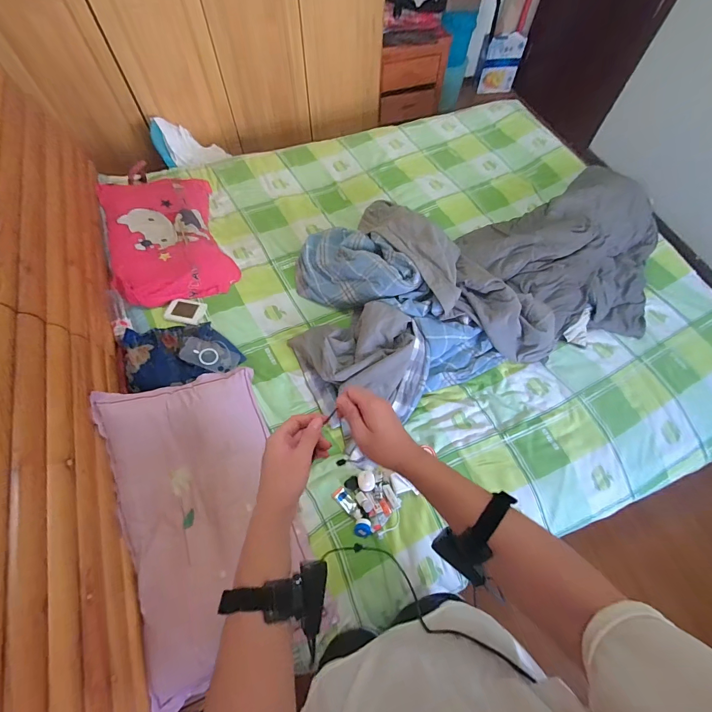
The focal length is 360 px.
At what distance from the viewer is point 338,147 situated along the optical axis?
5.582 feet

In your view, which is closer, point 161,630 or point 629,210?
point 161,630

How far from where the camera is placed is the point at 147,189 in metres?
1.509

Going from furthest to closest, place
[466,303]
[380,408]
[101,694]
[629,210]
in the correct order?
[629,210] → [466,303] → [101,694] → [380,408]

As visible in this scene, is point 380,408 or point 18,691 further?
point 18,691

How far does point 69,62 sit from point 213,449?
1.690 metres

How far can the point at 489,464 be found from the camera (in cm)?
106.4

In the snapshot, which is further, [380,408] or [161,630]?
[161,630]

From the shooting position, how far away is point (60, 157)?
4.244 ft

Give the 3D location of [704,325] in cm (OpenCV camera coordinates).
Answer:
(123.6, -10.7, 125.1)

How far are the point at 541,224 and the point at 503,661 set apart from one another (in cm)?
135.2

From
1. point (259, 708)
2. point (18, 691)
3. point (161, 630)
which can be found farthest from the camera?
point (161, 630)

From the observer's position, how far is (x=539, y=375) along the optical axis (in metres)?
1.197

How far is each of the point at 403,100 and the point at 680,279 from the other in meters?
1.677

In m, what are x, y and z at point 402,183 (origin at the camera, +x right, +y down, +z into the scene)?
(0.207, -0.761, 1.611)

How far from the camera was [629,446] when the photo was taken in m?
1.107

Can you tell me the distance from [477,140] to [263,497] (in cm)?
190.6

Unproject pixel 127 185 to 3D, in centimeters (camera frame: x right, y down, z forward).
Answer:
(-93.4, -69.7, 151.7)

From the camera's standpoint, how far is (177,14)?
147.8cm

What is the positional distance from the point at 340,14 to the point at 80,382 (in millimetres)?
1847

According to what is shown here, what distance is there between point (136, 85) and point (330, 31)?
2.942 ft

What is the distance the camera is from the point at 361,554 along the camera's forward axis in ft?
2.978

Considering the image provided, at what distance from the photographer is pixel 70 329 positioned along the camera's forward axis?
39.19 inches
